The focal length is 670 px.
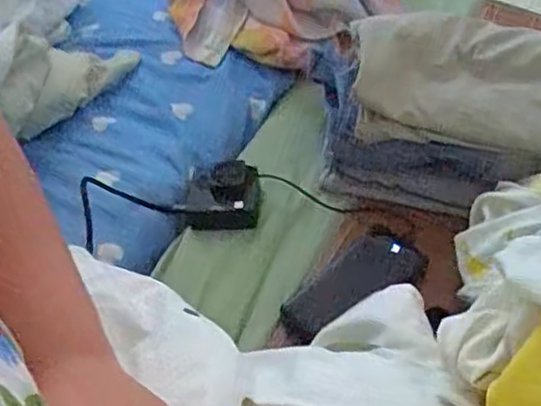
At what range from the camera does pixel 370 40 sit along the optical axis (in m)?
0.76

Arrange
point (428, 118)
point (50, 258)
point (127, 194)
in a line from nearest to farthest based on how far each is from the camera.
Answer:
point (50, 258) → point (428, 118) → point (127, 194)

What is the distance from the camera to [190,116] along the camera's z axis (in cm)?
87.4

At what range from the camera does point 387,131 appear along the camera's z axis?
2.400 ft

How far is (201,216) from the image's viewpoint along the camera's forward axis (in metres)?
0.78

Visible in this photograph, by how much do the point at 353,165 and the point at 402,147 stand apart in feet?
0.24

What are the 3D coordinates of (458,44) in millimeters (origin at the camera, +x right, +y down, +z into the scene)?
(217, -183, 773)

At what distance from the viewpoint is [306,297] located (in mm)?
704

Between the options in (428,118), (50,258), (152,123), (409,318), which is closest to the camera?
(50,258)

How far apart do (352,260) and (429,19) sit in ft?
1.00

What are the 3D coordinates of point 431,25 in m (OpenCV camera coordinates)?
(0.190, -0.209, 0.789)

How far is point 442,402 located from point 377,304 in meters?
0.17

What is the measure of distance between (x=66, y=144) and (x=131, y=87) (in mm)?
136

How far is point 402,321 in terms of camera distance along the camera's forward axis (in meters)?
0.56

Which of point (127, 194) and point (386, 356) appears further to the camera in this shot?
point (127, 194)

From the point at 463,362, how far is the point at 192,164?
0.48 metres

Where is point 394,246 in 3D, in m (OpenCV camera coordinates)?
(0.134, 0.047, 0.733)

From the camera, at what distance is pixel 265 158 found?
2.711 feet

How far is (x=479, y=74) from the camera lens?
742 mm

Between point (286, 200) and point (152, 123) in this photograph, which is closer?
point (286, 200)

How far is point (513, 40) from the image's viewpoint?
0.77 meters

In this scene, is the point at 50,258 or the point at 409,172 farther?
the point at 409,172

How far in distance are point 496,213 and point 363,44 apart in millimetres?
237
